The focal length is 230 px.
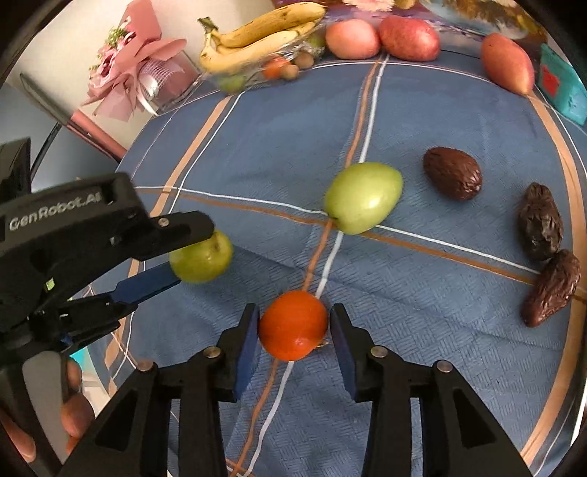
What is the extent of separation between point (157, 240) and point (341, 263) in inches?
3.99

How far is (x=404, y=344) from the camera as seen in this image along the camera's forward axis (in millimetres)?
105

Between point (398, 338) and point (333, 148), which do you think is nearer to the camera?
point (398, 338)

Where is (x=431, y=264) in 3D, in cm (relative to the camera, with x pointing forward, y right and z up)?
(11.2, 8.0, -0.7)

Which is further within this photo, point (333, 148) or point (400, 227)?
point (333, 148)

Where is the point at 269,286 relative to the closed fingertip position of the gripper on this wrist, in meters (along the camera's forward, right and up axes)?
(0.020, -0.017, 0.014)

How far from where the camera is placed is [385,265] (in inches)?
4.85

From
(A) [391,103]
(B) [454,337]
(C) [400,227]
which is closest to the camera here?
(B) [454,337]

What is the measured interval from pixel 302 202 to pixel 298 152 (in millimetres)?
52

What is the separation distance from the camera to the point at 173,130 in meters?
0.331

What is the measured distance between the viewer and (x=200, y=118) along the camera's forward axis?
0.962ft

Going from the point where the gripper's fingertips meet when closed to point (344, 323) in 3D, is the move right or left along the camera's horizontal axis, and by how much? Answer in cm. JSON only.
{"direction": "right", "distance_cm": 2.2}

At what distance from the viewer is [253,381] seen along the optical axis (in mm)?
130

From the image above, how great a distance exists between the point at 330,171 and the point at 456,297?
0.121 m

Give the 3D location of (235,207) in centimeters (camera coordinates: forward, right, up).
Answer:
(18.6, -4.9, 3.8)

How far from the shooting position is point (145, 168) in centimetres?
32.5

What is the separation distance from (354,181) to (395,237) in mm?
43

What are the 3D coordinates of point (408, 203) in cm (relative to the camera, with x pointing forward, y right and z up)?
(12.8, 7.4, 3.1)

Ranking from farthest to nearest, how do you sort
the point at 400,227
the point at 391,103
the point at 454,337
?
1. the point at 391,103
2. the point at 400,227
3. the point at 454,337

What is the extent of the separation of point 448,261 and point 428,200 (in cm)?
4.2

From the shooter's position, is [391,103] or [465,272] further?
[391,103]

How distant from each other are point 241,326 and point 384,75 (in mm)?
261

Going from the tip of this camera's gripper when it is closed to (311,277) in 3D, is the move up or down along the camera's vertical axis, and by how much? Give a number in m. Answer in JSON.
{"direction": "up", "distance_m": 0.020}

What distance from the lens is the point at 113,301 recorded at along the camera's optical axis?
10.5cm

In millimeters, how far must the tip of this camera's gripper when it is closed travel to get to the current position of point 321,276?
28

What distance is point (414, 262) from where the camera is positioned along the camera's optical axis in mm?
116

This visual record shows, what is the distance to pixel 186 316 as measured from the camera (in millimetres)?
171
